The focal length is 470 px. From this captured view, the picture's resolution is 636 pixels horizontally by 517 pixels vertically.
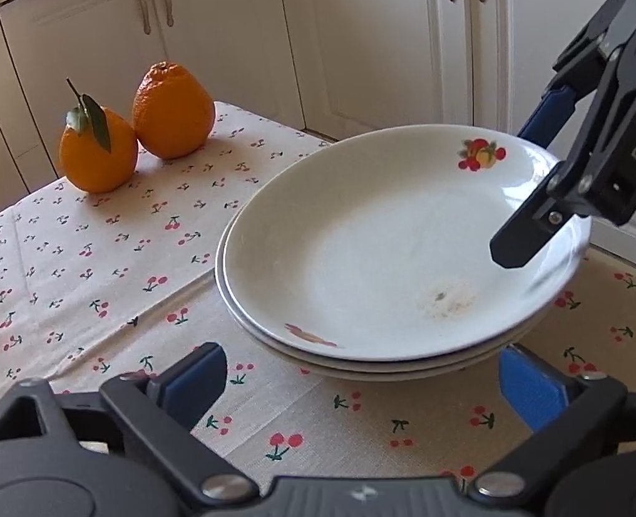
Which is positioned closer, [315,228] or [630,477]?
[630,477]

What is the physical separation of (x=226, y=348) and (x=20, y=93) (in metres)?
0.998

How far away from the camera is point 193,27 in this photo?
1.074 meters

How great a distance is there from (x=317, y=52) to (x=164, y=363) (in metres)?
1.156

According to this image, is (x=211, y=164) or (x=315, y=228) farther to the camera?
(x=211, y=164)

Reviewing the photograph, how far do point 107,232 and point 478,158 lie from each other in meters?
0.284

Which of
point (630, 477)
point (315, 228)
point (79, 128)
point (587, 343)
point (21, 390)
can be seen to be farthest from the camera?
point (79, 128)

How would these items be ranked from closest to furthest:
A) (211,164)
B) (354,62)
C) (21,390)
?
(21,390)
(211,164)
(354,62)

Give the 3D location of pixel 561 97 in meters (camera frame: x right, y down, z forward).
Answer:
(0.132, -0.088, 0.219)

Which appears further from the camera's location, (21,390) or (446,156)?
(446,156)

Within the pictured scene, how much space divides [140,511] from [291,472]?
0.451 ft

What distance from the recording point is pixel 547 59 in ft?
2.308

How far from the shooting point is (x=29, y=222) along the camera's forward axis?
1.293ft

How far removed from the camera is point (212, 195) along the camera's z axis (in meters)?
0.367

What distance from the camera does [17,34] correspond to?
0.804 metres

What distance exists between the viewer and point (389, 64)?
1.020m

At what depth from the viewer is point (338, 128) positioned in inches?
52.18

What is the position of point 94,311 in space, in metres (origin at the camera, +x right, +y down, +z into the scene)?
(-0.147, 0.036, 0.280)

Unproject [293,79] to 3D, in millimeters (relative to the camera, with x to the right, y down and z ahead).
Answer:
(-82, -538, 1344)

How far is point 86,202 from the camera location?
1.324ft

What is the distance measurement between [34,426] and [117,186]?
0.363m

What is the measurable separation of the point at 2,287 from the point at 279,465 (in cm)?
28.4

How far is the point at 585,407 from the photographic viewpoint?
0.248 ft
